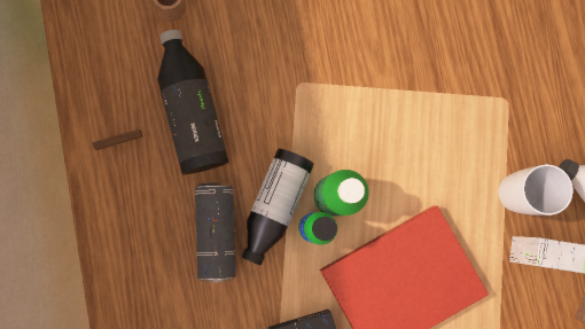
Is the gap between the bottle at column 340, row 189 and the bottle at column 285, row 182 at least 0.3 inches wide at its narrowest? Yes.
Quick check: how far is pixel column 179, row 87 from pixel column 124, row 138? 4.6 inches.
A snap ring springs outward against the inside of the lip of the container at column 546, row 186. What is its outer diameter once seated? 2.4 inches.
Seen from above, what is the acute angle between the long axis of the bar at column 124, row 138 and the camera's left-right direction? 17°.
